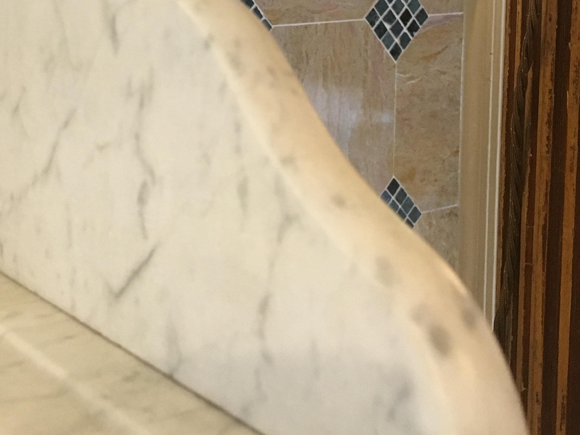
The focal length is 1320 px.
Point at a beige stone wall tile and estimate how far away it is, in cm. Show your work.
Pixel: (429, 114)
Edges: (425, 210), (436, 18)
Size in the image = √((436 − 425)² + (210 − 18)²) = 192 px
Physical size ≈ 15.7 cm
Depth = focal length × physical size / size in the image = 1320 × 15.7 / 192 = 107.9 cm
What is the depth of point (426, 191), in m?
1.081
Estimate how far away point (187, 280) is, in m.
0.455
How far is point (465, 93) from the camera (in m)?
1.103
